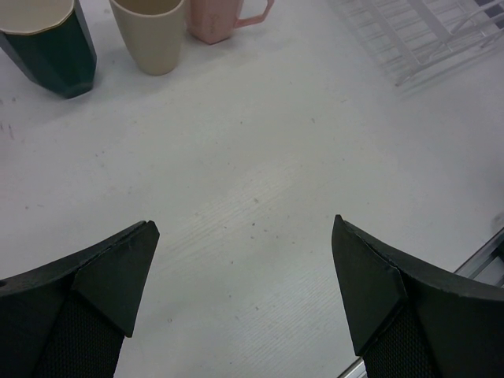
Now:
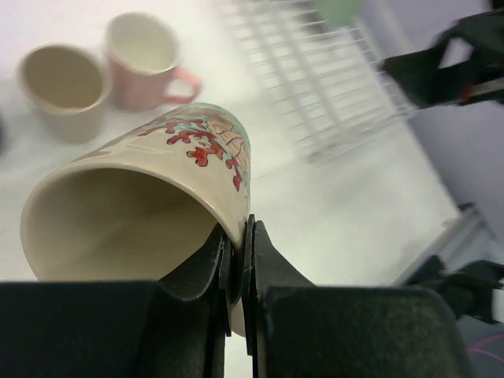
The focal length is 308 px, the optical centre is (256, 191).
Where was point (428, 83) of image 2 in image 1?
out of view
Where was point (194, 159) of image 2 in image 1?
out of view
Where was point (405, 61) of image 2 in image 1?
out of view
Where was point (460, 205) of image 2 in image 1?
out of view
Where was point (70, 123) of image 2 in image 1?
[152, 35]
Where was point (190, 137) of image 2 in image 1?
out of view
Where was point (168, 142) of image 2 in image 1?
out of view
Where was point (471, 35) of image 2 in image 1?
out of view
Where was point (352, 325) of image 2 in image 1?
on the gripper
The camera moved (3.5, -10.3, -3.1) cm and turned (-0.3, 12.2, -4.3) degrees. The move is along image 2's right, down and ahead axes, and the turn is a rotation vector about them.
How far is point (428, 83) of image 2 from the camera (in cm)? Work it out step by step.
Same point in image 1: out of view, so can't triangulate
Depth: about 35.2 cm
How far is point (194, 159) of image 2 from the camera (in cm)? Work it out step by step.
Same point in image 1: out of view, so can't triangulate
Depth: about 12.4 cm
